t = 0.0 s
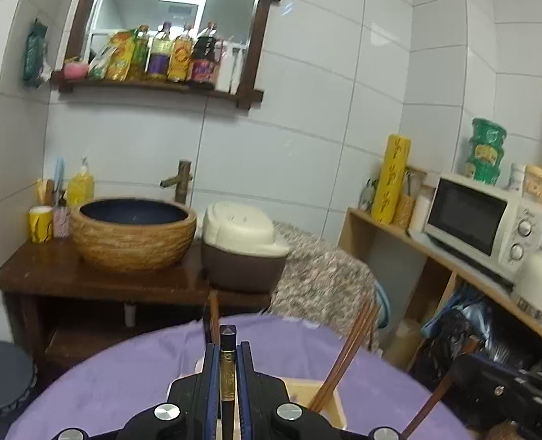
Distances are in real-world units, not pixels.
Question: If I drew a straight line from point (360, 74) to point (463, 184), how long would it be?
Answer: I'd say 0.651 meters.

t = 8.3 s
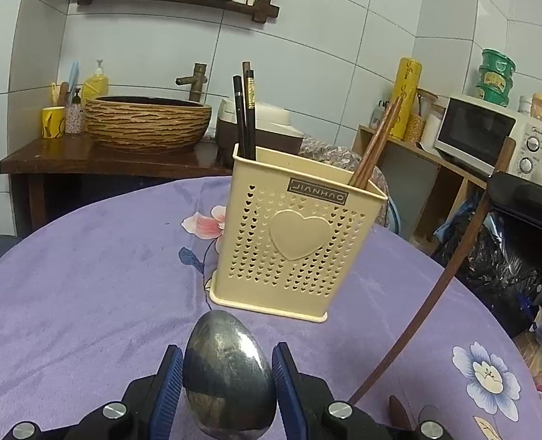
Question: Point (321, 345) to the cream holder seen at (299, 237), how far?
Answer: They're about 0.113 meters apart.

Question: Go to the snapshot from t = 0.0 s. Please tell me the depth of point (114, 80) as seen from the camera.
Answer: Roughly 0.866 meters.

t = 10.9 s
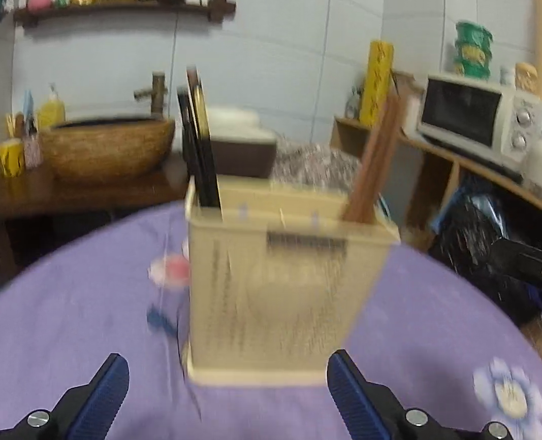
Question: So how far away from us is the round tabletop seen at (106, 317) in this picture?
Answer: Around 0.274 meters.

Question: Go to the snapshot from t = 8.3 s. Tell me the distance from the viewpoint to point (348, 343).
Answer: Point (348, 343) sits about 0.307 meters away.

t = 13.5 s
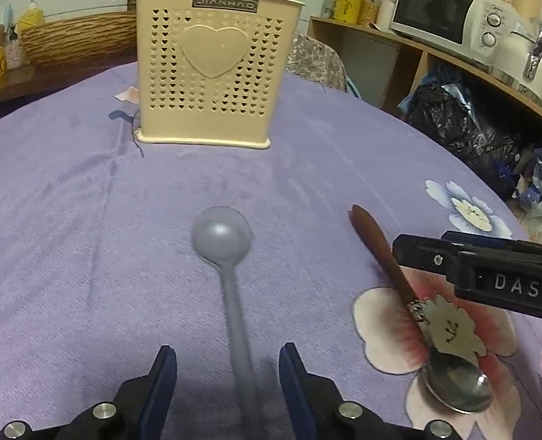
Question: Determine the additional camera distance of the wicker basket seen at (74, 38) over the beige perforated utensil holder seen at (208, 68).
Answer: Approximately 0.308 meters.

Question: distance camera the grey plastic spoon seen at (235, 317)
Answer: 0.149 meters, roughly.

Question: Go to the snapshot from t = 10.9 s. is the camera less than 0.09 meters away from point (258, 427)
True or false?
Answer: False

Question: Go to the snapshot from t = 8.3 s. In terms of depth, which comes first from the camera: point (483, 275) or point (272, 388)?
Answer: The closer one is point (272, 388).

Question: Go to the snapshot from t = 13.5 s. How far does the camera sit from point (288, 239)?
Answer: It's about 0.205 meters away.

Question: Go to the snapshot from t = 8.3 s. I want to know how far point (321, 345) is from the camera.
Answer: The depth is 0.293 meters.

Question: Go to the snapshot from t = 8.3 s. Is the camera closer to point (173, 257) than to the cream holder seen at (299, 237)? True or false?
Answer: False

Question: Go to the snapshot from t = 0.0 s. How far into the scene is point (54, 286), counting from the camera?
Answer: Maybe 0.626 meters.

